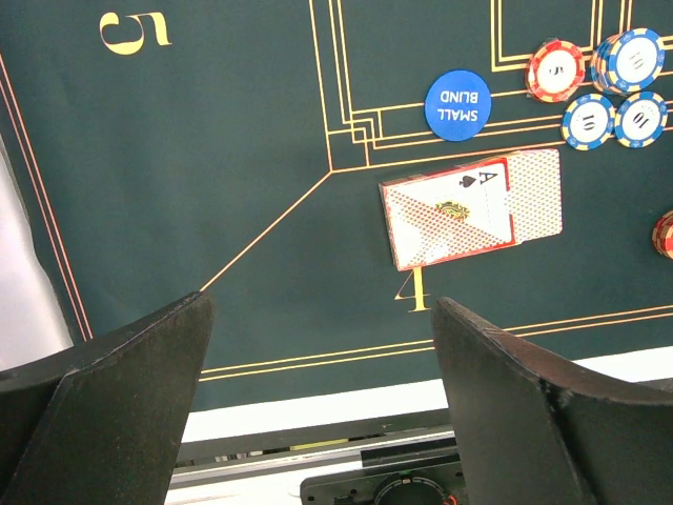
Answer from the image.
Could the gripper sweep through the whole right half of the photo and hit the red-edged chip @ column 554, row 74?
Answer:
Yes
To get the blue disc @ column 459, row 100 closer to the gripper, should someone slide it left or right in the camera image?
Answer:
Left
